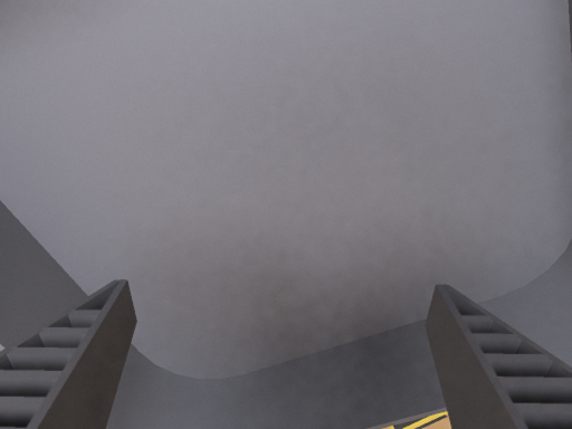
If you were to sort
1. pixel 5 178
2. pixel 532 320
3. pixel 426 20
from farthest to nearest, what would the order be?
pixel 532 320 > pixel 5 178 > pixel 426 20

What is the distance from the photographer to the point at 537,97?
6.74 inches

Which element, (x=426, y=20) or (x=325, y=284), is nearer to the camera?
(x=426, y=20)

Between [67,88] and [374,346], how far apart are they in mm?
185

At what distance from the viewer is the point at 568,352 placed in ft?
0.627

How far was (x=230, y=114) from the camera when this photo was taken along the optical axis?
0.170 m

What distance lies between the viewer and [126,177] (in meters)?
0.183

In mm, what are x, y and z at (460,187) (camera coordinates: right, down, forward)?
(75, -12, 192)

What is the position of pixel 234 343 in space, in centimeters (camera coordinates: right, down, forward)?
(-2.8, 6.9, 24.0)

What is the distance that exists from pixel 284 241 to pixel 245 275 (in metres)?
0.027

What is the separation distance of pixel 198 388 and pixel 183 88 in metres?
0.167

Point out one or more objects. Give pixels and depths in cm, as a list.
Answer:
- bin (286,193): 19.0 cm

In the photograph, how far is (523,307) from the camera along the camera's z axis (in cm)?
21.7

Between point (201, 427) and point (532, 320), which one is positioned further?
point (201, 427)

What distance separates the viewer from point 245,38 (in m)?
0.155

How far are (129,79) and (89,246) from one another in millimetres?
81

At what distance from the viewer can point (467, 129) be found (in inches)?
6.97

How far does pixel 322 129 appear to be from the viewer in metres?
0.175
